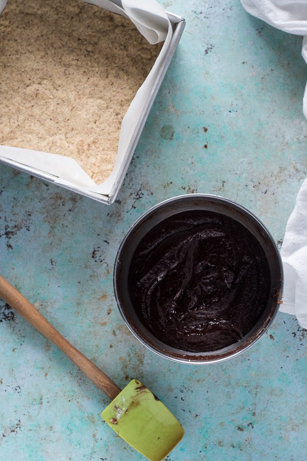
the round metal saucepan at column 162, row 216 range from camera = 57.8 cm
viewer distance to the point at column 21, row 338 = 62.2 cm
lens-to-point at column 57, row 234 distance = 61.7 cm
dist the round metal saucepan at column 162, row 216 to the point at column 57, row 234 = 12.3 cm
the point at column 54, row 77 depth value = 59.2 cm
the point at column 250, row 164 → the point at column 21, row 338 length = 31.7 cm
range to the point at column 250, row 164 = 60.9 cm
